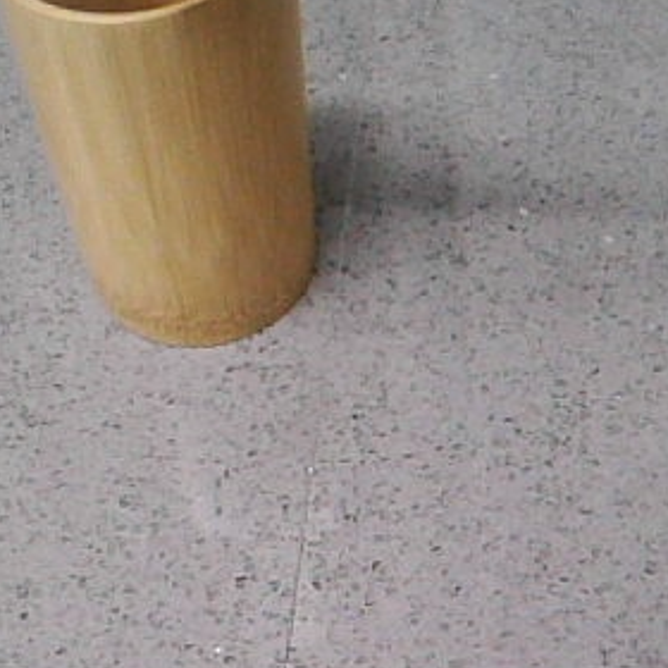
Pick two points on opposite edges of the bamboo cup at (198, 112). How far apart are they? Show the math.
Actual span ≈ 7.3 cm
Opposite edges: (40, 125), (304, 105)
Span in pixels = √((304 − 40)² + (125 − 105)²) = 265 px
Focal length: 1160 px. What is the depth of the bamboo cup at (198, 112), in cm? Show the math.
Depth = focal length × actual span / span in pixels = 1160 × 7.3 / 265 = 32.0 cm
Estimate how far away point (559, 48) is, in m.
0.467
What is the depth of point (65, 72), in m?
0.295
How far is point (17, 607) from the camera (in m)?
0.341
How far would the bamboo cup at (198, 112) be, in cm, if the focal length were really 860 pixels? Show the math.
Depth = focal length × actual span / span in pixels = 860 × 7.3 / 265 = 23.7 cm
